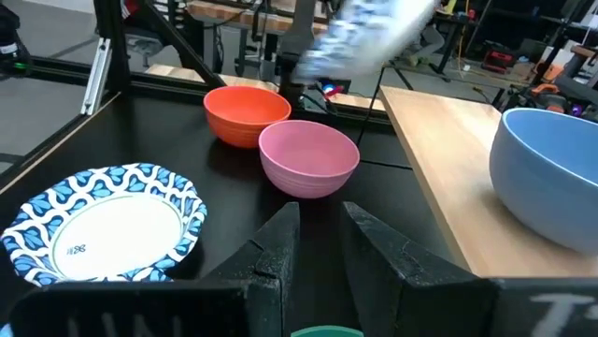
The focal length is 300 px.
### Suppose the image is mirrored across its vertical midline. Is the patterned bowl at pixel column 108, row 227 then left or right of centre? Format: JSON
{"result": "right"}

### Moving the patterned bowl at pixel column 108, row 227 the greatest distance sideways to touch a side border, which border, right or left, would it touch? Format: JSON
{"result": "right"}

